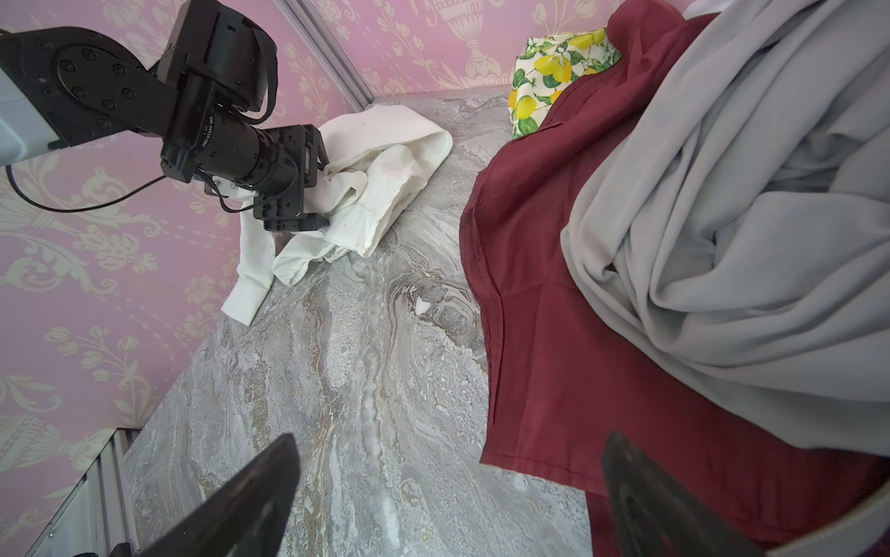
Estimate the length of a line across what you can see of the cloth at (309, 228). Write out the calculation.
Real span ≈ 42.1 cm
Edge pixels: (230, 316), (415, 113)
Apparent span = √((415 − 230)² + (316 − 113)²) = 275 px
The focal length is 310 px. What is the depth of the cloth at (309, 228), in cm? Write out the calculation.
Distance from the camera = focal length × real span ÷ apparent span = 310 × 42.1 ÷ 275 = 47.5 cm
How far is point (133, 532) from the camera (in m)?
0.39
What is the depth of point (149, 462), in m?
0.44
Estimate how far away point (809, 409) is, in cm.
12.6
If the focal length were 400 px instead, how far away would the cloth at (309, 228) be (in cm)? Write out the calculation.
Distance from the camera = focal length × real span ÷ apparent span = 400 × 42.1 ÷ 275 = 61.2 cm
